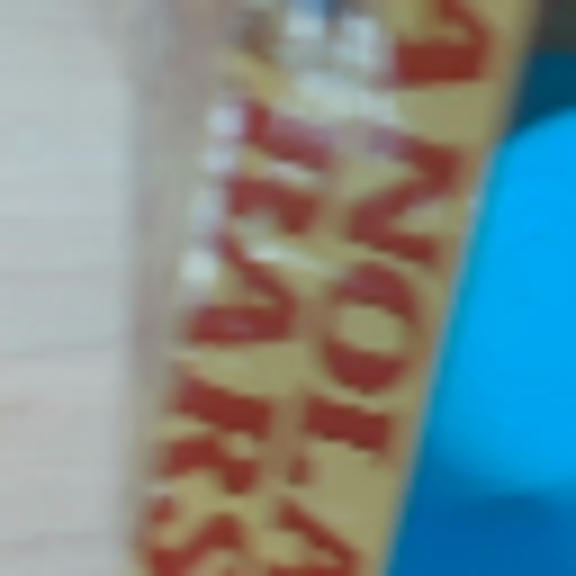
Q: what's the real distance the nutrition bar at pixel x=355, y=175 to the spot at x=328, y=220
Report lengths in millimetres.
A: 5mm
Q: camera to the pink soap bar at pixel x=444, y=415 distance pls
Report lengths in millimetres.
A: The camera can't see the pink soap bar from here.
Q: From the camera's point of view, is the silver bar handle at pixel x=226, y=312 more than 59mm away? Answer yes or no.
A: The camera can't see the silver bar handle from here.
